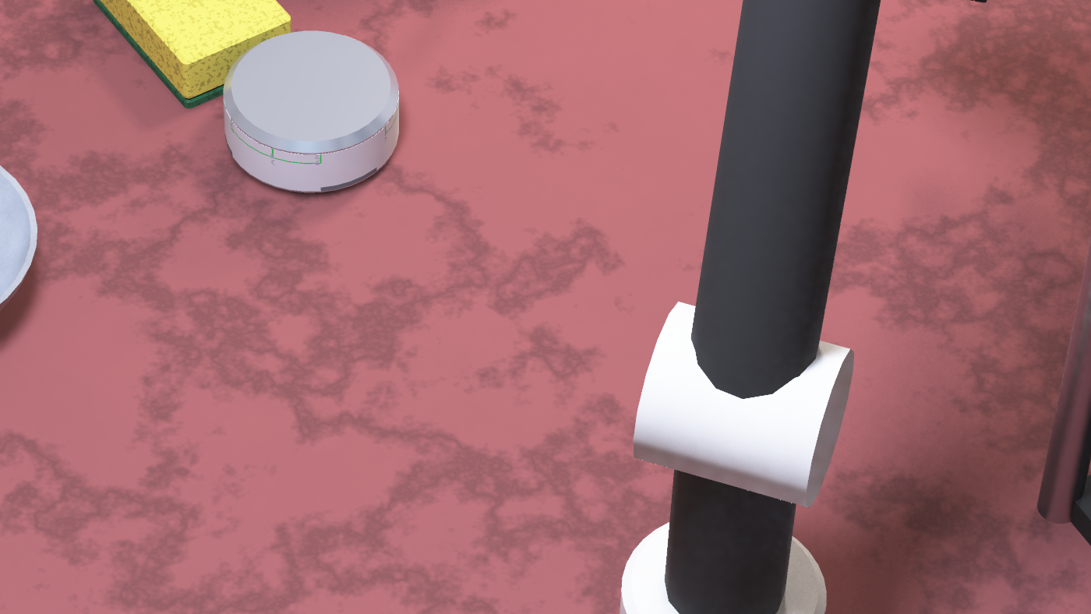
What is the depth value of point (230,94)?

1.81 meters.

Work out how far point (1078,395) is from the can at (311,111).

0.41 meters.

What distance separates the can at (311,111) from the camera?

1.80 meters.

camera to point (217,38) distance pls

1.84 meters.

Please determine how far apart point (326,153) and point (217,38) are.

0.09 meters.

